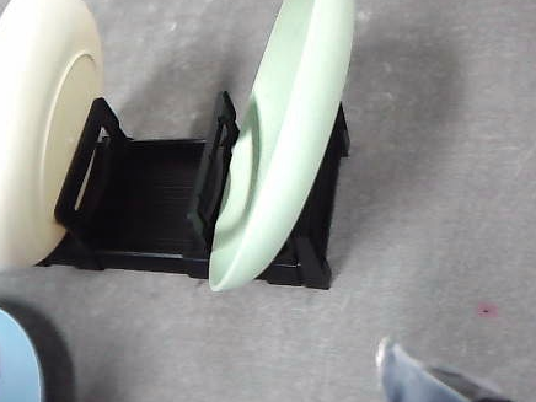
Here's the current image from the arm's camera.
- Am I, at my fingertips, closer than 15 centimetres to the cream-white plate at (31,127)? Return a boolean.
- false
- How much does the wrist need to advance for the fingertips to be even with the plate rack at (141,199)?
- around 0.323 metres
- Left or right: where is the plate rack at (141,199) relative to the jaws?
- left
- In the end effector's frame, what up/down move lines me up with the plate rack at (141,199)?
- 0.056 metres down
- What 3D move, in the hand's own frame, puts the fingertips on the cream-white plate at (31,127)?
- 0.089 metres to the left, 0.023 metres up, 0.197 metres forward
